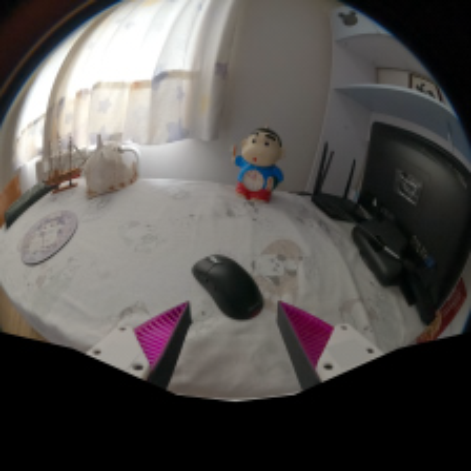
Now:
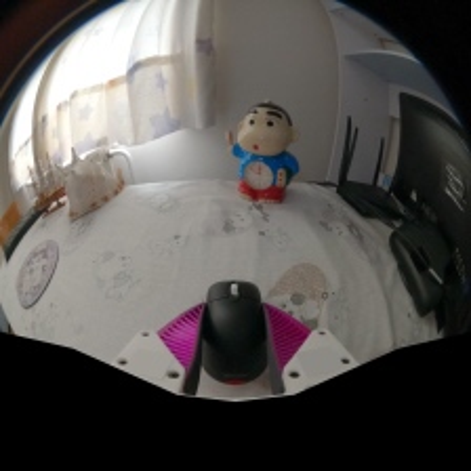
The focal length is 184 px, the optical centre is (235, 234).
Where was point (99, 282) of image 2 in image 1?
[127, 240]
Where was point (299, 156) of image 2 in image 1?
[283, 172]
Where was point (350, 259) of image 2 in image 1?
[318, 241]
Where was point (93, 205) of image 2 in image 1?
[111, 187]
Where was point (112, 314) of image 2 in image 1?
[142, 261]
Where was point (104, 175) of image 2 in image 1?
[124, 164]
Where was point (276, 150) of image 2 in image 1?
[268, 163]
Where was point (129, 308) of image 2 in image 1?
[158, 256]
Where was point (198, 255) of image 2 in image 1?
[210, 227]
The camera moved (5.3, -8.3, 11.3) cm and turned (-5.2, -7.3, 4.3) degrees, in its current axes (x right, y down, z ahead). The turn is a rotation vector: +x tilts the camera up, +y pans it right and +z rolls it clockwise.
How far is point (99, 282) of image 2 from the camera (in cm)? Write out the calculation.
In image 1: (127, 240)
Lens distortion: too large to triangulate
Depth by eye ≈ 23.3 cm
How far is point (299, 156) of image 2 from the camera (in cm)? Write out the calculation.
In image 1: (283, 172)
Lens distortion: too large to triangulate
Depth by eye ≈ 65.0 cm
